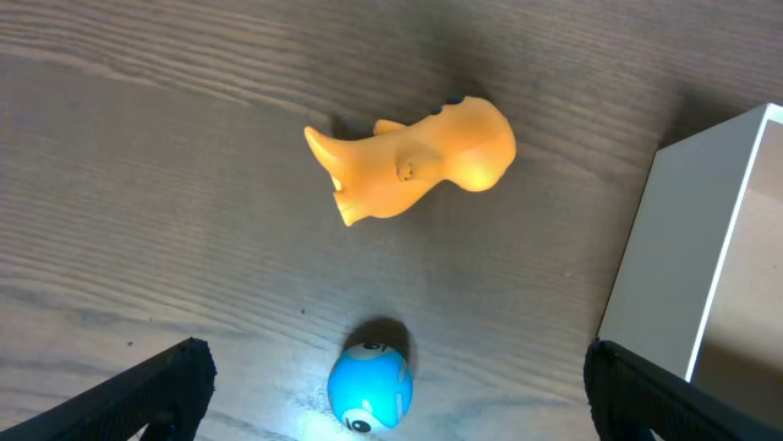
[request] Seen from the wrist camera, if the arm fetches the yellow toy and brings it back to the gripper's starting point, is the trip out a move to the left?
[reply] no
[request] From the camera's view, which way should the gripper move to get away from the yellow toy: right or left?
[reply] left
